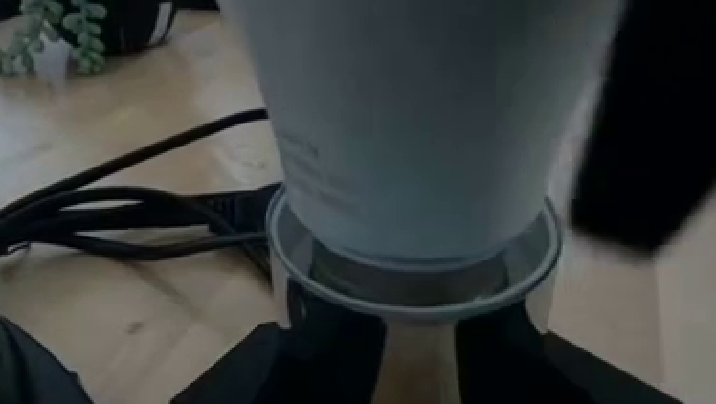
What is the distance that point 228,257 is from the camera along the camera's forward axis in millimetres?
211

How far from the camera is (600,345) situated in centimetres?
17.4

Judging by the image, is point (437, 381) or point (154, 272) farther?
point (154, 272)

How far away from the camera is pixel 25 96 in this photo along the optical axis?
13.73 inches

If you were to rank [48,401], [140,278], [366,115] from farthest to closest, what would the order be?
[140,278]
[48,401]
[366,115]

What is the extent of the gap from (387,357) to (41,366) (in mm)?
96

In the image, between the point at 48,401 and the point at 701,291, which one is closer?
the point at 48,401

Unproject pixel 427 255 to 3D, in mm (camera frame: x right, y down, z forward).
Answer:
(8, 7, 75)

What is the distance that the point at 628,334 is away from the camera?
0.179 metres

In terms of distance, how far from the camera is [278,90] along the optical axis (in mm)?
66

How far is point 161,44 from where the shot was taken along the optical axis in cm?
43.0

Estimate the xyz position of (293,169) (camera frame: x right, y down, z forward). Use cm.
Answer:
(-0.8, -0.4, 7.4)

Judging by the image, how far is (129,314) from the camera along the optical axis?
18.6cm

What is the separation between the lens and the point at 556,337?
0.096m

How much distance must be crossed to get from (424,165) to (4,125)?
31.2cm

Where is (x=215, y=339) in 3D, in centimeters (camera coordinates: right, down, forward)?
(-4.1, 4.0, 17.6)

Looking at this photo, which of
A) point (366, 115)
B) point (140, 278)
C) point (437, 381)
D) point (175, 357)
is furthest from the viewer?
point (140, 278)

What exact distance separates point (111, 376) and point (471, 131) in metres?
0.140

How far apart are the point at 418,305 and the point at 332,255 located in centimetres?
1.3

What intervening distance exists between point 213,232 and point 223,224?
0.45 inches

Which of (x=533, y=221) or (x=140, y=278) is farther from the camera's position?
(x=140, y=278)

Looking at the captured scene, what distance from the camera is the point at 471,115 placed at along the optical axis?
61 millimetres
